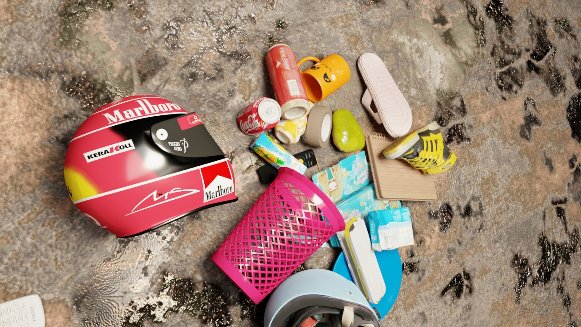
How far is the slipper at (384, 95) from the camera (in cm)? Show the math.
Edges: (358, 58), (405, 135)
Actual span parallel to the image plane ≈ 22.9 cm
Apparent span = √((405 − 358)² + (135 − 58)²) = 90 px
Focal length ≈ 420 px
Distance from the camera = focal length × actual span ÷ apparent span = 420 × 22.9 ÷ 90 = 106.9 cm
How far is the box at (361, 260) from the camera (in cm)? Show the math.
Edges: (349, 219), (377, 303)
Actual span parallel to the image plane ≈ 20.1 cm
Apparent span = √((377 − 349)² + (303 − 219)²) = 89 px
Distance from the camera = focal length × actual span ÷ apparent span = 420 × 20.1 ÷ 89 = 94.9 cm
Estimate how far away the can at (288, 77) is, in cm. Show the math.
Edges: (275, 44), (298, 118)
Actual span parallel to the image plane ≈ 16.7 cm
Apparent span = √((298 − 275)² + (118 − 44)²) = 77 px
Distance from the camera = focal length × actual span ÷ apparent span = 420 × 16.7 ÷ 77 = 91.1 cm
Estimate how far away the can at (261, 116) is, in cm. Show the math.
Edges: (237, 124), (280, 107)
Actual span parallel to the image plane ≈ 9.7 cm
Apparent span = √((280 − 237)² + (124 − 107)²) = 46 px
Distance from the camera = focal length × actual span ÷ apparent span = 420 × 9.7 ÷ 46 = 88.6 cm
